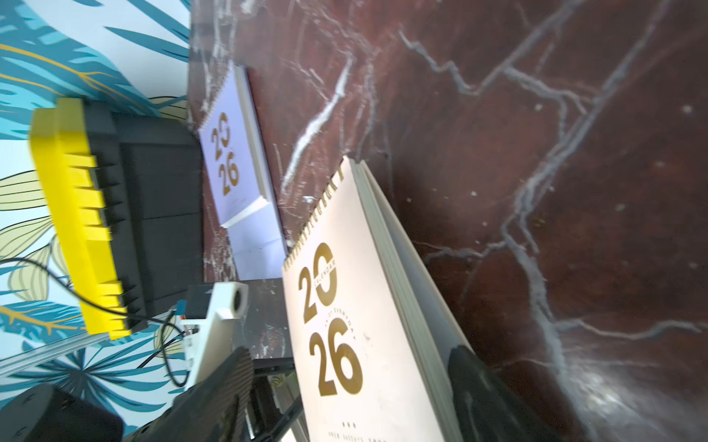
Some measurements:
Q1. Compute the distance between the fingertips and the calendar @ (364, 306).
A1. About 2.9 cm.

